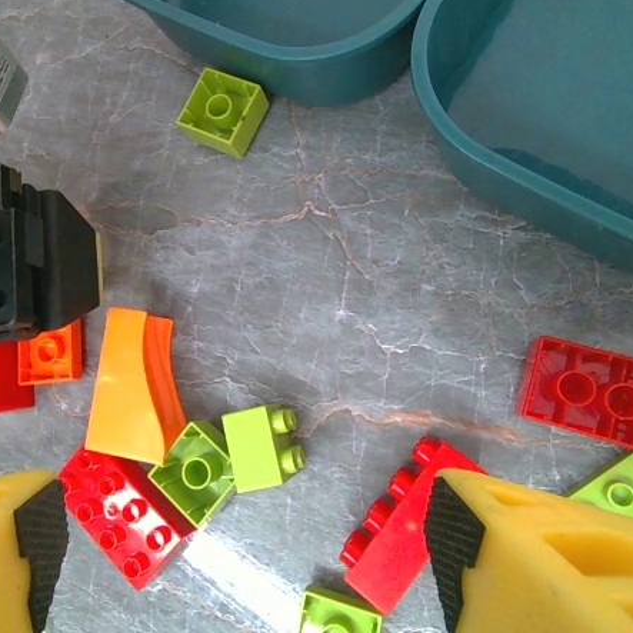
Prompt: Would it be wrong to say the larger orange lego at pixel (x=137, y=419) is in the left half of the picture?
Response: No.

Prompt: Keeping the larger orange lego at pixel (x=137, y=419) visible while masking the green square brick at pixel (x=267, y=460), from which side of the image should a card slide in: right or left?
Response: Right.

